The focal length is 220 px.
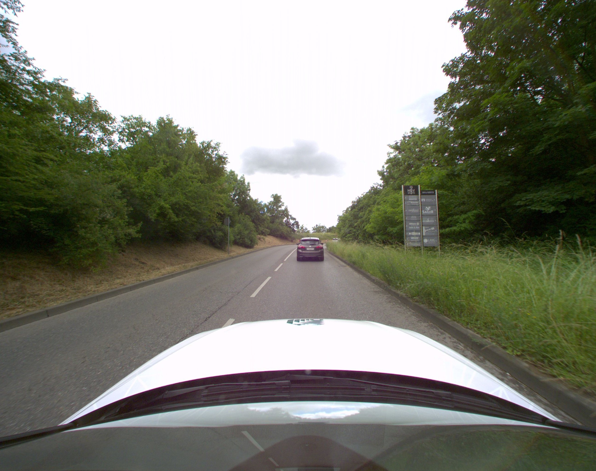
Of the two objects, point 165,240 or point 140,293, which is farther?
point 165,240

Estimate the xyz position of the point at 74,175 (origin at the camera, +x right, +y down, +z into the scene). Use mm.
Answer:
(-8218, -2093, 8062)

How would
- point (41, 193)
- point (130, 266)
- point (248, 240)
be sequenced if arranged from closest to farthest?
point (41, 193)
point (130, 266)
point (248, 240)

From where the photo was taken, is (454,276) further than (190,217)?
No

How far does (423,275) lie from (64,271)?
10.1 metres

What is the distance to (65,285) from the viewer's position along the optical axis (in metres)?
6.28

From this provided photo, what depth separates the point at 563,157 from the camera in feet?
34.0

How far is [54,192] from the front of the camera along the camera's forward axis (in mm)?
6276

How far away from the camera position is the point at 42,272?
20.9ft

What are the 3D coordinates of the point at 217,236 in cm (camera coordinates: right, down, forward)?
(-705, 18, 1861)

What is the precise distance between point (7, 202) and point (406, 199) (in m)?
12.2

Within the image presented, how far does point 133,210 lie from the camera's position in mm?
10791

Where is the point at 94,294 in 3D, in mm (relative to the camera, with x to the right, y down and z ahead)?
(-5033, 1441, 5413)

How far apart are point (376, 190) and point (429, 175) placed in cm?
1608

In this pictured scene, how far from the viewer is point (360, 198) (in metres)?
24.4

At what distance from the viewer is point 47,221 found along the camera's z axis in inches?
269

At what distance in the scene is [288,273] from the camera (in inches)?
374

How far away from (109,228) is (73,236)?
0.94m

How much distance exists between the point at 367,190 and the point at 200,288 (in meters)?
24.4

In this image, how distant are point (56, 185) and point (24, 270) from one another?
263cm

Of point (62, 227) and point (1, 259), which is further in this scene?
point (62, 227)

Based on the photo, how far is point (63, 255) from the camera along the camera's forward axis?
705 centimetres

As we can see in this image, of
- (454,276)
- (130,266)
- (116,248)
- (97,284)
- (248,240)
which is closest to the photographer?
(454,276)
